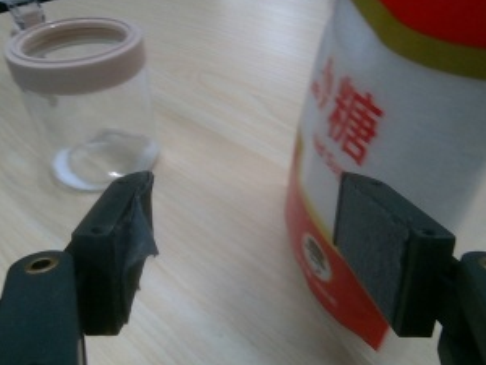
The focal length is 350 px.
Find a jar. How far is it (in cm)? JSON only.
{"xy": [91, 99], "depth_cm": 19.9}
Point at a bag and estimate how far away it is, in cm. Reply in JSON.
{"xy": [428, 99], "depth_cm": 9.3}
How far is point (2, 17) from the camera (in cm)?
53.8
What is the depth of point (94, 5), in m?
0.561
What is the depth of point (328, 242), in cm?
13.7
